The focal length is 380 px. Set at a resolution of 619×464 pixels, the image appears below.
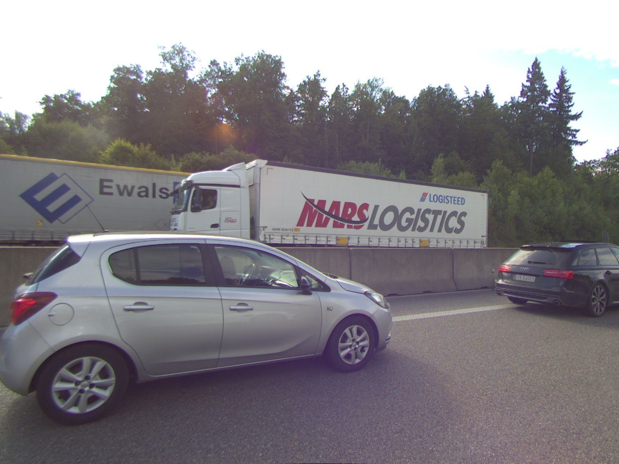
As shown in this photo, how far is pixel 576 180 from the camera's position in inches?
2567

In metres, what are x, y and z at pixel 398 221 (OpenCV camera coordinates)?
(4.29, -0.50, 18.17)

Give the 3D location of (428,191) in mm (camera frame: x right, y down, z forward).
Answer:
(6030, -1994, 19082)

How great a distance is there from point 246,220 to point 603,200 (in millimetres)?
81836

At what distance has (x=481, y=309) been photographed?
25.0 feet

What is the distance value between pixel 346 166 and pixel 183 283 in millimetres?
41821

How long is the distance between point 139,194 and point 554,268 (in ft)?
52.0

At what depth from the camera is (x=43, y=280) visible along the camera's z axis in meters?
3.08

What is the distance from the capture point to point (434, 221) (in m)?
19.3

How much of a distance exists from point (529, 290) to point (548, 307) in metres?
0.73

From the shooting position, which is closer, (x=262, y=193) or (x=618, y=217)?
(x=262, y=193)

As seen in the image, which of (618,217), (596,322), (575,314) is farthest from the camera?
(618,217)

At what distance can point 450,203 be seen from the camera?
65.0 feet

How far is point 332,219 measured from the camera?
16389 mm

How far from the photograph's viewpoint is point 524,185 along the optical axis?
54.3 meters

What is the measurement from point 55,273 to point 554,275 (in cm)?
792

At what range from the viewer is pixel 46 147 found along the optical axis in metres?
49.0

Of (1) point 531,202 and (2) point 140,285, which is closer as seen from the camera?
(2) point 140,285

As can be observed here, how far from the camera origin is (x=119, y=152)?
123 ft

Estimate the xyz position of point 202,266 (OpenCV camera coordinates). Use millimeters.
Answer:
(-970, 305, 3535)

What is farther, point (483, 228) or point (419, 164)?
point (419, 164)

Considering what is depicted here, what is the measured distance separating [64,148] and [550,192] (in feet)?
224

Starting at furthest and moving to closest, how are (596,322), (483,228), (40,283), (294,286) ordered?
(483,228) → (596,322) → (294,286) → (40,283)
